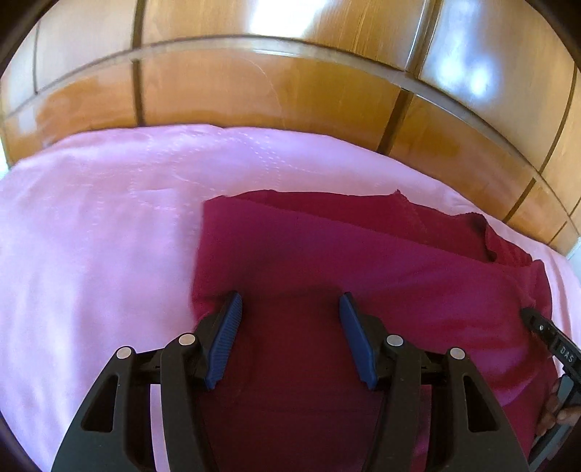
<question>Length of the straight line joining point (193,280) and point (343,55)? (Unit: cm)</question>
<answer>About 28.0 cm.</answer>
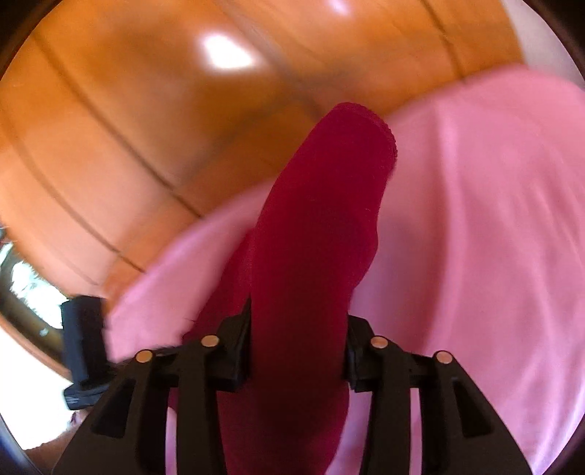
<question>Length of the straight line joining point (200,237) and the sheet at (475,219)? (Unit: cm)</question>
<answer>About 46.1 cm.</answer>
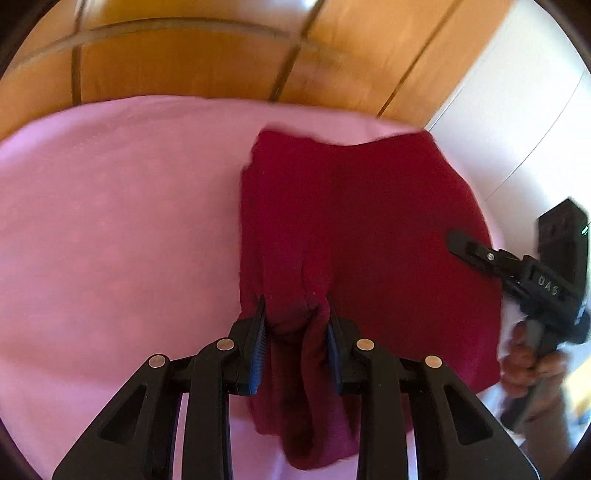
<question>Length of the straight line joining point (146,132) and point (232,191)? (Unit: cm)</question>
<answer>About 14.8 cm.</answer>
